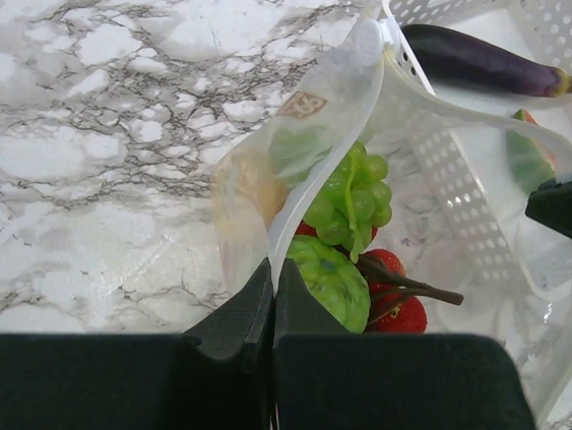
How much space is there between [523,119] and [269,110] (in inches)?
10.31

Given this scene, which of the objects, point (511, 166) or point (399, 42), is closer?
point (399, 42)

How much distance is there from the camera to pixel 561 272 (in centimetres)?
39.6

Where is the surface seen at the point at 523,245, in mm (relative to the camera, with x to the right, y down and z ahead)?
(244, 31, 398)

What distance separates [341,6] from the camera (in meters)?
0.43

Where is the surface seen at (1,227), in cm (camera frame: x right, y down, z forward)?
(-24.5, 1.1, 34.7)

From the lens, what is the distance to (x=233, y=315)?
0.297 ft

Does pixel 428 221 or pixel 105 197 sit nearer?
pixel 105 197

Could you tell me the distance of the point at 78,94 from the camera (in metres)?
0.38

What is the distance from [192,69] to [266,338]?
367 millimetres

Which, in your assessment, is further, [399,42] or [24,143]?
[24,143]

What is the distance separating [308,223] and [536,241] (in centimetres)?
30.5

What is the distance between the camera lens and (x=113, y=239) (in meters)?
0.35

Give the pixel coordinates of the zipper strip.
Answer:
[406,79]

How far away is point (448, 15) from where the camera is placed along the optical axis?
41.3cm

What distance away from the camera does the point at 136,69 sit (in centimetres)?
38.7

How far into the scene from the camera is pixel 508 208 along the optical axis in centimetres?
40.3

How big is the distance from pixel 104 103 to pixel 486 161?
385mm
